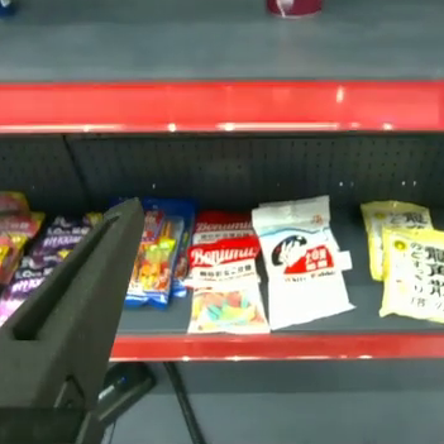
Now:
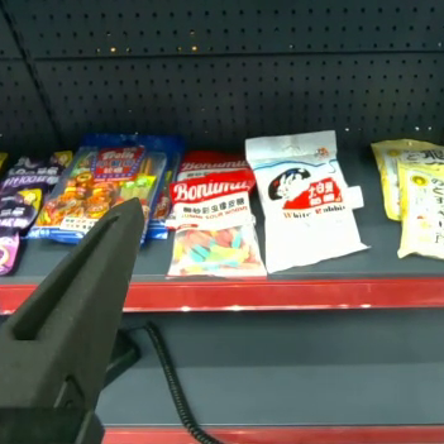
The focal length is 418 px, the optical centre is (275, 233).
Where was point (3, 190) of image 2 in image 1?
[44, 249]
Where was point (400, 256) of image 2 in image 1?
[381, 315]
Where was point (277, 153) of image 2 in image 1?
[279, 221]
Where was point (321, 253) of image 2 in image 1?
[315, 313]
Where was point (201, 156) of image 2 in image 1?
[213, 216]
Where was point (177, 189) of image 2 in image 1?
[194, 253]
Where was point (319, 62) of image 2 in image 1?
[315, 142]
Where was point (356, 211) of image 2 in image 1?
[345, 273]
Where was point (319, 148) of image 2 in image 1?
[314, 215]
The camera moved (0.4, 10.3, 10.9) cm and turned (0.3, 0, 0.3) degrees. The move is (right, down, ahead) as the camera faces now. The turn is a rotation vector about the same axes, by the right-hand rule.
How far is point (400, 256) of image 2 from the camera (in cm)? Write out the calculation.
Same point in image 1: (381, 315)
Lens distortion: small
With the camera's turn undone = (381, 315) rotated by (-0.3, 0, -0.3) degrees = (382, 317)
Disparity in y = 317 - 256 = 61 px
Pixels from centre = 317 - 233 = 84 px
Depth = (focal length · move down - pixels from centre · move ahead) / disparity = (418 · 10.3 - 84 · 10.9) / 61 = (4305.4 - 915.6) / 61 = 3389.8 / 61 = 55.6 cm
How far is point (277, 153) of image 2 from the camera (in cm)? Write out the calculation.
Same point in image 1: (279, 221)
Lens distortion: small
With the camera's turn undone = (279, 221) rotated by (-0.3, 0, -0.3) degrees = (279, 223)
Disparity in y = 223 - 153 = 70 px
Pixels from centre = 223 - 233 = -10 px
Depth = (focal length · move down - pixels from centre · move ahead) / disparity = (418 · 10.3 - (-10) · 10.9) / 70 = (4305.4 - (-109)) / 70 = 4414.4 / 70 = 63.1 cm
